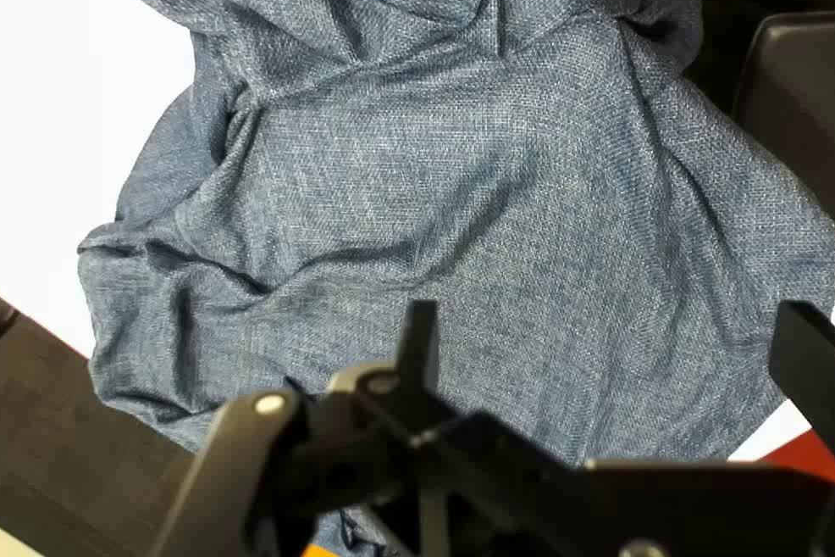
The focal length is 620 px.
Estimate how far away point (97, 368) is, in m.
0.78
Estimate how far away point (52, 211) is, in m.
0.73
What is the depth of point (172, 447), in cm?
190.9
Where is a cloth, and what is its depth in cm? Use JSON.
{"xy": [442, 138], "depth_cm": 57.9}
